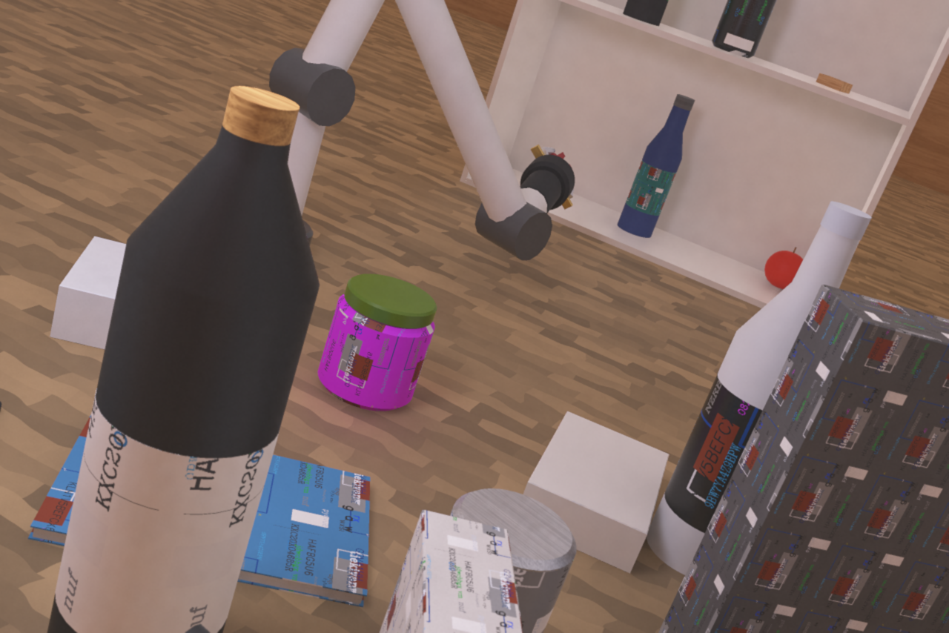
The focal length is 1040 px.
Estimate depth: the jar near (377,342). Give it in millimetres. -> approximately 863 mm
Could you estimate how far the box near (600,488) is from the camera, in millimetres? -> approximately 814 mm
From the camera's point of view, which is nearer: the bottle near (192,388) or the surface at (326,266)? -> the bottle near (192,388)
